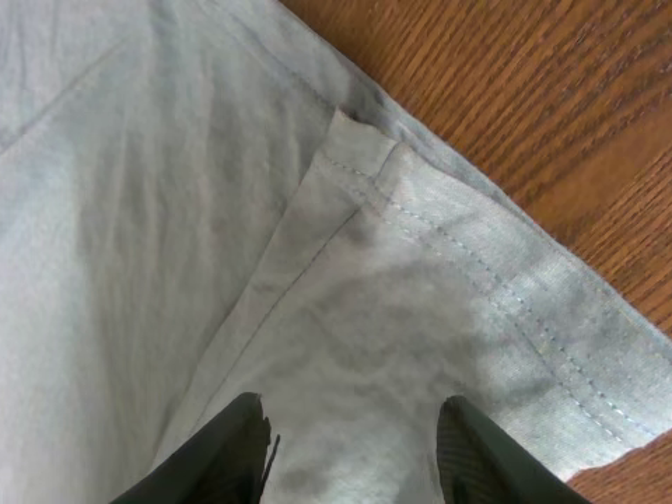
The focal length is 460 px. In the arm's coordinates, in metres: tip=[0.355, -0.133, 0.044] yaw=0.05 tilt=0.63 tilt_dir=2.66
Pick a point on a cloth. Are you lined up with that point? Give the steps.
Cloth: at (216, 242)
Going straight down, the gripper lands at: (441, 347)
Gap right in the picture ≈ -0.098 m
Gap up in the picture ≈ 0.026 m
Picture right, in the arm's axes = (cos(yaw), sin(yaw)) = (cos(0.05), sin(0.05)) = (0.999, 0.050)
Picture up, in the arm's axes = (-sin(yaw), cos(yaw)) = (-0.050, 0.999)
Move = gap right × picture right + gap up × picture up = -0.098 × (0.999, 0.050) + 0.026 × (-0.050, 0.999) = (-0.099, 0.021) m
Goal = tip + move = (0.355, -0.133) + (-0.099, 0.021) = (0.256, -0.112) m
Length of the move = √((-0.099)² + 0.021²) = 0.101 m
Lined up (within 0.02 m)? 0.101 ≥ 0.02, so no
